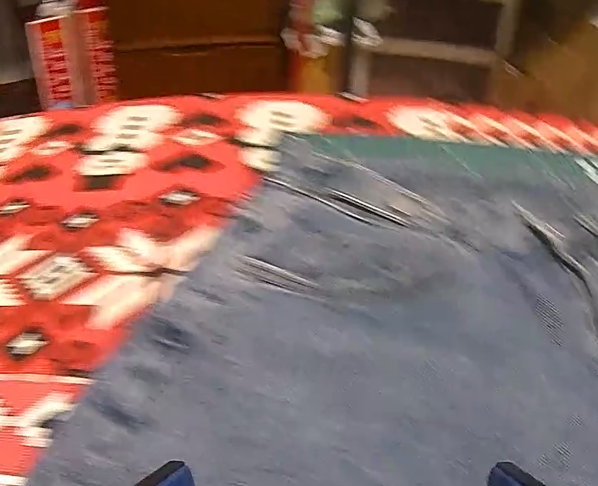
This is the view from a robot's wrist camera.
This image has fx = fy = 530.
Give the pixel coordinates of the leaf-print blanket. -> I can't answer that: there isn't a leaf-print blanket in the photo.
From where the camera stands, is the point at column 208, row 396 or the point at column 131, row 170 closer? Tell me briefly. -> That would be the point at column 208, row 396.
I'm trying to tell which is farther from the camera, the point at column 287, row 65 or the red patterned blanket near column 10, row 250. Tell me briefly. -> The point at column 287, row 65 is the farther one.
